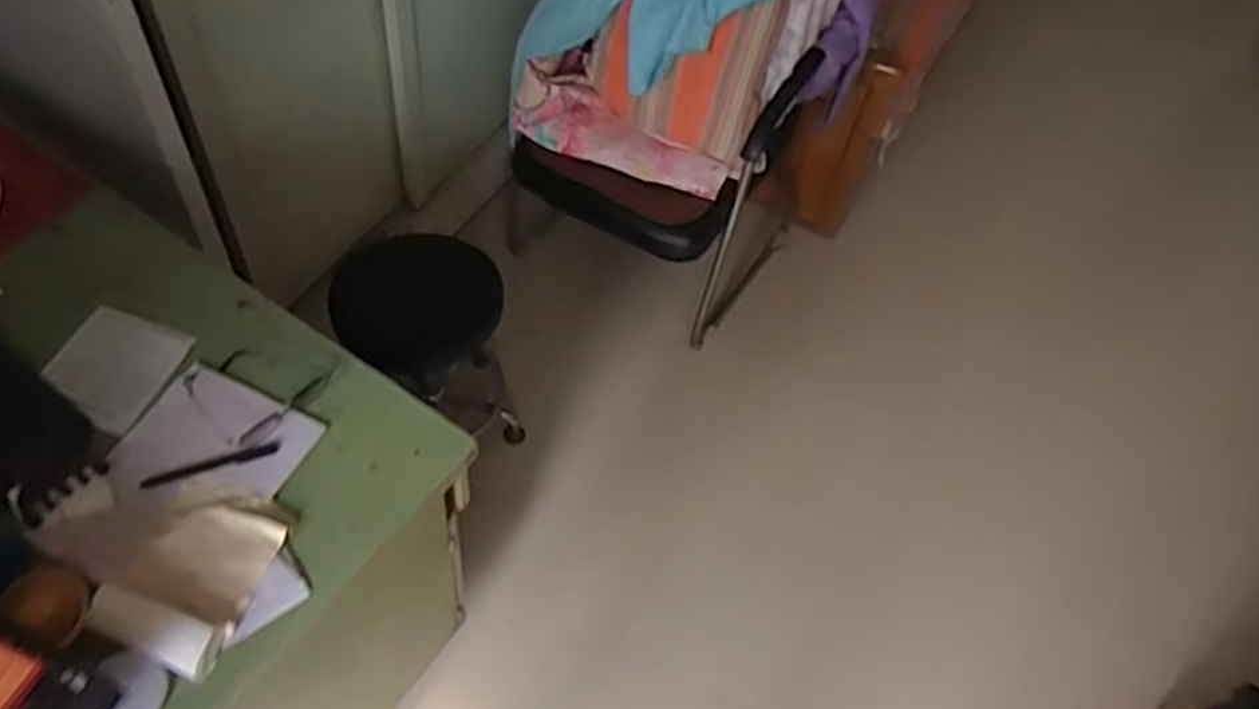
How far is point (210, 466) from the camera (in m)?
0.92
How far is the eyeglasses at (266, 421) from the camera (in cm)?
97.6
